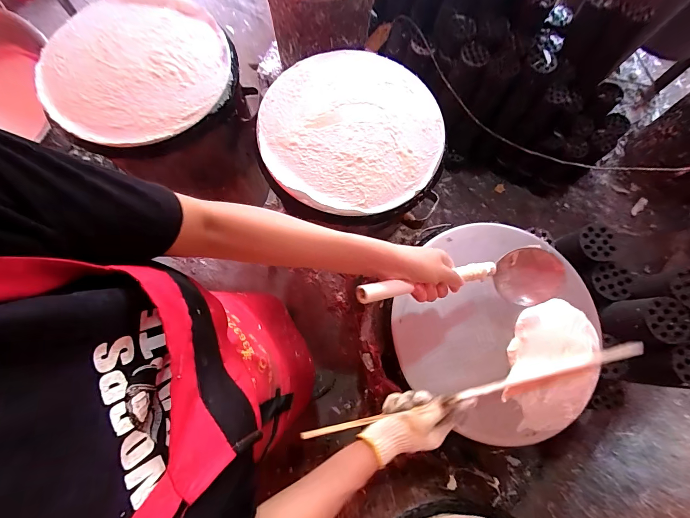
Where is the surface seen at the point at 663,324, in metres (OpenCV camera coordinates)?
(0.694, 0.143, 0.705)

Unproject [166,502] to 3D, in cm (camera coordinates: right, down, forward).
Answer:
(-12.6, 17.2, 22.9)

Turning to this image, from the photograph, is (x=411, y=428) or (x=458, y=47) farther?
(x=458, y=47)

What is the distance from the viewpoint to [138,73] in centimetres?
64.7

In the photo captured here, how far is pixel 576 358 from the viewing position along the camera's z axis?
536 millimetres

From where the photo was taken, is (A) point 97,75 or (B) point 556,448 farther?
(B) point 556,448

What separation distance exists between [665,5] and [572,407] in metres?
1.513

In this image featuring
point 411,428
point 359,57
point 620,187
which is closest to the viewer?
point 411,428

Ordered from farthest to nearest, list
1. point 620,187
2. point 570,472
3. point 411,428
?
point 620,187 → point 570,472 → point 411,428

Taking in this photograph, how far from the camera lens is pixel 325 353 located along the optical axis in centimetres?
140.5

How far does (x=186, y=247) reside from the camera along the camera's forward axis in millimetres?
356

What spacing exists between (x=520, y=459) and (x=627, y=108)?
1.977 m

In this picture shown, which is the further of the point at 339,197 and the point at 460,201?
the point at 460,201

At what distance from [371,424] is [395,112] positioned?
1.955 ft

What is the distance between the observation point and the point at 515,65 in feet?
3.772

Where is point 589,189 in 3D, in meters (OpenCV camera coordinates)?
(1.225, -0.350, 1.623)

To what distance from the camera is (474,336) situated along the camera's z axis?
0.563m

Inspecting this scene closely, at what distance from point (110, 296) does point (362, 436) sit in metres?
0.356

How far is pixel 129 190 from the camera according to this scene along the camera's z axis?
26.9cm

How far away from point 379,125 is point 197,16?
1.496 ft

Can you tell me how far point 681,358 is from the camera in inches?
27.44

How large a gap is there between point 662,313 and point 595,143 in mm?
953

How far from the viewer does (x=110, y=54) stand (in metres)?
0.656
